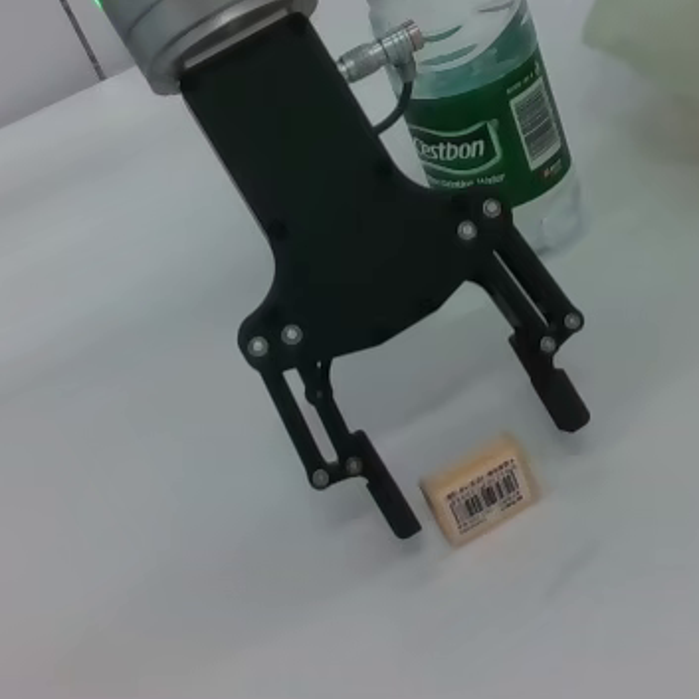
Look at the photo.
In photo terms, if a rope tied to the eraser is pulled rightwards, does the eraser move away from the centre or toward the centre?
Away from the centre.
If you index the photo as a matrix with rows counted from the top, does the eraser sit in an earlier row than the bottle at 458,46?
No.
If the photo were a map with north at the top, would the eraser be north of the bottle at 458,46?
No.
